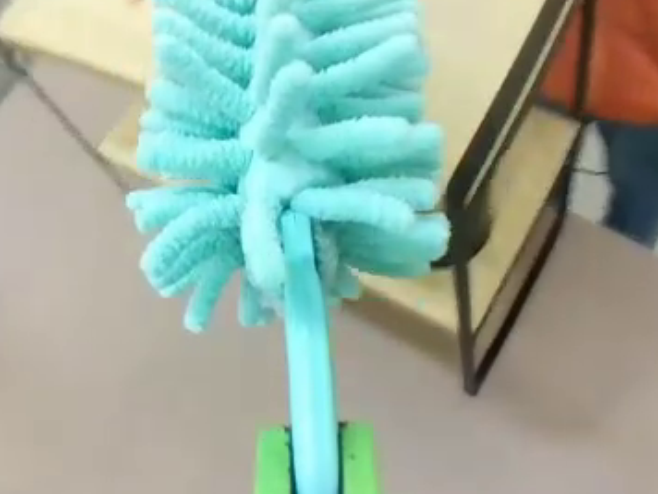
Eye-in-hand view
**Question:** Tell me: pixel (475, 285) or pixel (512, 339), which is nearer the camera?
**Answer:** Pixel (475, 285)

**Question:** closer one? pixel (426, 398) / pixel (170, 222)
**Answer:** Pixel (170, 222)

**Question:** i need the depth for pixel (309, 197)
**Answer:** Approximately 14.9 cm

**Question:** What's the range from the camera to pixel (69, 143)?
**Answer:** Approximately 87.2 cm

